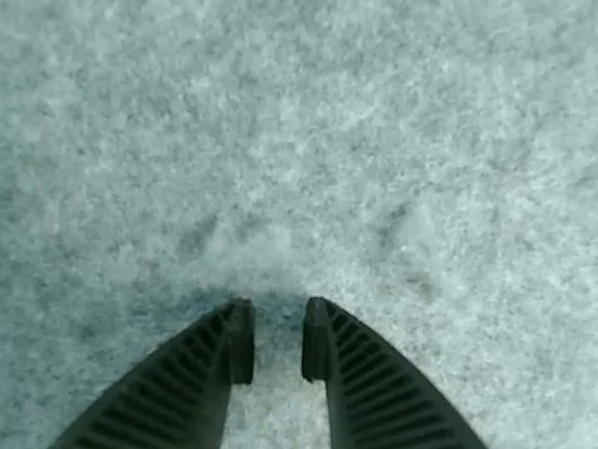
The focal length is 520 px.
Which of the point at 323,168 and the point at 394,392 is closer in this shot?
the point at 394,392

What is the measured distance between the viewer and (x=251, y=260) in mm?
122

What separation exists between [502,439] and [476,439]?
5.4cm

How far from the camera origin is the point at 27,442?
12.1cm

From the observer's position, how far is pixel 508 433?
0.13 metres

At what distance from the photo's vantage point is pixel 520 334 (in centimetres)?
13.1

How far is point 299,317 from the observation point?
0.409 feet

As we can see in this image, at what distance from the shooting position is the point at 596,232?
13.1cm

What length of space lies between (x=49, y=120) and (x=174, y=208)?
0.03m

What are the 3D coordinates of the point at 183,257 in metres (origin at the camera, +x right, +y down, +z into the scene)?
(-0.026, 0.007, 0.120)

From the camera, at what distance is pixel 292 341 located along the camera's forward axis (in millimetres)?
125

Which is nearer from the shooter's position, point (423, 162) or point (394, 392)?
point (394, 392)

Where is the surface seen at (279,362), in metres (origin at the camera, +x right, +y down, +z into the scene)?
(-0.005, 0.033, 0.125)

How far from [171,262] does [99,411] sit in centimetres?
4.1

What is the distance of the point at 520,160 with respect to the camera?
127mm

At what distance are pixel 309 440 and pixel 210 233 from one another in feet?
0.18

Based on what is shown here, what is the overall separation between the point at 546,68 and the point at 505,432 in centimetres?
9.0

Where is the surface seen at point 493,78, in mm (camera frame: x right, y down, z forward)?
(46, -34, 124)

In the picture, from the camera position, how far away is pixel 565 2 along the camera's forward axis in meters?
0.12

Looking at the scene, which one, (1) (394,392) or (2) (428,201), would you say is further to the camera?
(2) (428,201)

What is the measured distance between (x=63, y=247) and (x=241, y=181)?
0.139 ft
